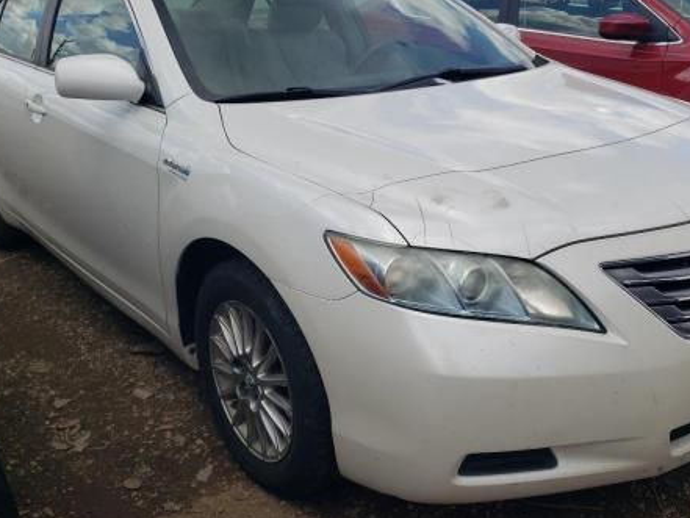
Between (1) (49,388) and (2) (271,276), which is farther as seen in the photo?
(1) (49,388)

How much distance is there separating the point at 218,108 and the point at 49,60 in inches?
55.0

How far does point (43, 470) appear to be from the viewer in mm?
2776

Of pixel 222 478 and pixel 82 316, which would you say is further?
pixel 82 316

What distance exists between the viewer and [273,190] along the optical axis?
7.47ft

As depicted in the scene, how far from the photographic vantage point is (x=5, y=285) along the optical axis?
4.31 meters

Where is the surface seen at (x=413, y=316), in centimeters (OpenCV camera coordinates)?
(16, 13, 196)

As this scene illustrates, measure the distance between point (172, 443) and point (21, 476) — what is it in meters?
0.47

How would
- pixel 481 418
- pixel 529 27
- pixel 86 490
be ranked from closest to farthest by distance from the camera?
1. pixel 481 418
2. pixel 86 490
3. pixel 529 27

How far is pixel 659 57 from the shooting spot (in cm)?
504

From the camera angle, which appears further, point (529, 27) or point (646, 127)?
point (529, 27)

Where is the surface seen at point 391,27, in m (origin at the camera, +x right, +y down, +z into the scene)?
(0.18, -0.88, 3.29)

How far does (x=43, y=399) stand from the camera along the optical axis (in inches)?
126

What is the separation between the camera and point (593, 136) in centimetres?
253

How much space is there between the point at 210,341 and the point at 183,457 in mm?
426

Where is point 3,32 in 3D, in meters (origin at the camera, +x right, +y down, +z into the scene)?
(-1.67, -1.11, 4.32)

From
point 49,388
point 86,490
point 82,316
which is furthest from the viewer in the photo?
point 82,316

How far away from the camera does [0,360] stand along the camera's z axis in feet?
11.6

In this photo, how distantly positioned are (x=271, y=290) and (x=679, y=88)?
141 inches

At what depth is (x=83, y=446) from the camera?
114 inches

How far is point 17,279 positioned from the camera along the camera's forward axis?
4379mm

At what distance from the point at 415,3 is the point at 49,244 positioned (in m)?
1.90

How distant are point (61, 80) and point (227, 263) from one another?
891 mm
